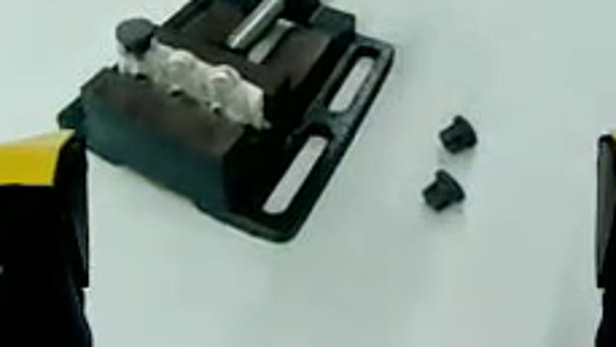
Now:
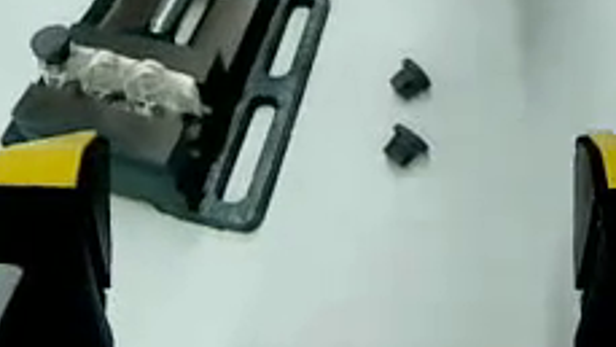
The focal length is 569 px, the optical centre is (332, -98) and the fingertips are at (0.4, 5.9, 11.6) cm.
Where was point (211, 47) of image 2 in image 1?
[282, 69]
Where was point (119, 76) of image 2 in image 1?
[193, 76]
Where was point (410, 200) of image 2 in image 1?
[442, 240]
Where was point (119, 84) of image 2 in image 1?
[190, 84]
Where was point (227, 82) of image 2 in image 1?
[290, 103]
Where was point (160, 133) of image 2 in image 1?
[219, 134]
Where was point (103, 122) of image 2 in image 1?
[163, 115]
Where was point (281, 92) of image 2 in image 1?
[336, 125]
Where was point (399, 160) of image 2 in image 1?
[436, 204]
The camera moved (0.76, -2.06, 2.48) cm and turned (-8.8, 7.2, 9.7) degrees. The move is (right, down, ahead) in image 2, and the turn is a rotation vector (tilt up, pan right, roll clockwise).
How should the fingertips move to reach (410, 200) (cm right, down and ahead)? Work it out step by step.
Same point in image 1: (442, 240)
Lens distortion: too large to triangulate
Depth ≈ 22.1 cm
Right of the camera ≈ 3.4 cm
Down from the camera ≈ 12.9 cm
From the fingertips = (right, down, depth) - fingertips = (3.4, 12.9, 22.1) - (0.4, 5.9, 11.6) = (3.0, 7.0, 10.5) cm
Would closing now pinch that exact spot? no
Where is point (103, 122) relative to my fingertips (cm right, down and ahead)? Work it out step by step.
Same point in image 1: (163, 115)
Lens distortion: too large to triangulate
Depth ≈ 20.5 cm
Right of the camera ≈ -9.3 cm
Down from the camera ≈ 8.9 cm
From the fingertips = (right, down, depth) - fingertips = (-9.3, 8.9, 20.5) - (0.4, 5.9, 11.6) = (-9.7, 3.0, 8.9) cm
Would closing now pinch that exact spot? no
